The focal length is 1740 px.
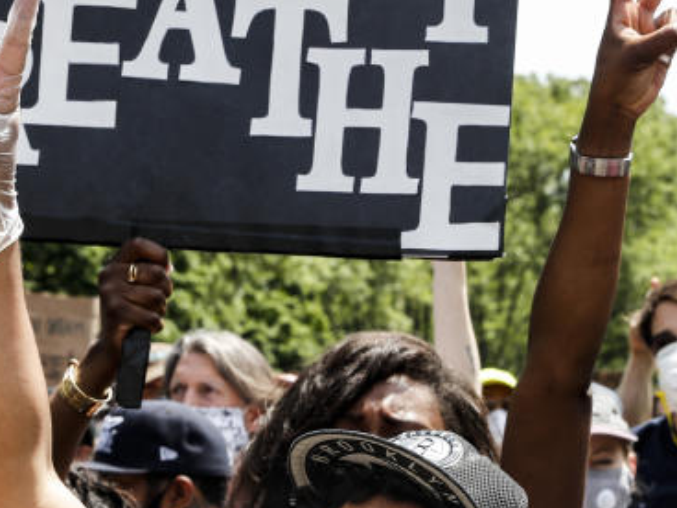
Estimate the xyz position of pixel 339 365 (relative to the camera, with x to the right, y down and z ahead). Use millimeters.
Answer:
(1, 227, 3565)

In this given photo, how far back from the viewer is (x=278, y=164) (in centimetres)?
356

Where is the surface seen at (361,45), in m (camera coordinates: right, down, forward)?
(0.05, -0.43, 3.62)

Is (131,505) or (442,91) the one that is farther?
(131,505)

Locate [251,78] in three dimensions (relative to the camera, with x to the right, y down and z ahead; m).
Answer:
(-0.18, -0.36, 3.59)

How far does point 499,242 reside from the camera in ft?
11.4

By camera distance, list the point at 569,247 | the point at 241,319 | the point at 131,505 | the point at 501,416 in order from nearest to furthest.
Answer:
the point at 569,247 → the point at 131,505 → the point at 501,416 → the point at 241,319

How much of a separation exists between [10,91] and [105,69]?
135cm

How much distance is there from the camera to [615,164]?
3.12 metres

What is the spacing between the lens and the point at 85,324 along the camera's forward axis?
8.54 metres

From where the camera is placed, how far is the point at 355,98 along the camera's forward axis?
3.59 metres

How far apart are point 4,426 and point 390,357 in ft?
4.71

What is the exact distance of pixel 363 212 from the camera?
356cm

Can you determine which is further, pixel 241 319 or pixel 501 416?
pixel 241 319

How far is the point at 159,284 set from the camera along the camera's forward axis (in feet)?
11.1

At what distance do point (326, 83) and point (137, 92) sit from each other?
0.39 metres

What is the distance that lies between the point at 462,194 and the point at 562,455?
64 centimetres

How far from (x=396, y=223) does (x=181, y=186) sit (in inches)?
17.4

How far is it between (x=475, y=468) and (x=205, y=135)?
1.25 meters

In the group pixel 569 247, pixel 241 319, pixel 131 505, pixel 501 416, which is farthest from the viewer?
pixel 241 319

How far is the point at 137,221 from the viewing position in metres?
3.48

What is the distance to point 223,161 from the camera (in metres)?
3.54

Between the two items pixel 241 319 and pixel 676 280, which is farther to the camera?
pixel 241 319
